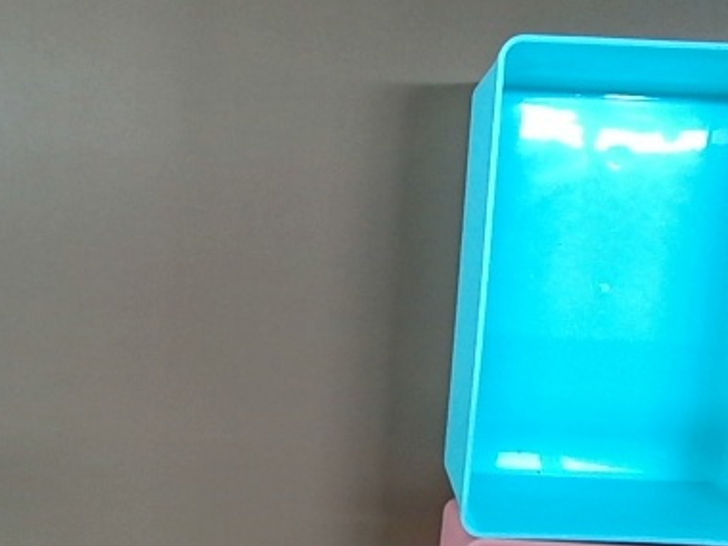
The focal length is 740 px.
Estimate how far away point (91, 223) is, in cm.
56.6
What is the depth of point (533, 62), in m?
0.48
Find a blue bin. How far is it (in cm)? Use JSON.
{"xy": [671, 198], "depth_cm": 55.8}
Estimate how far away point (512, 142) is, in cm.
55.4
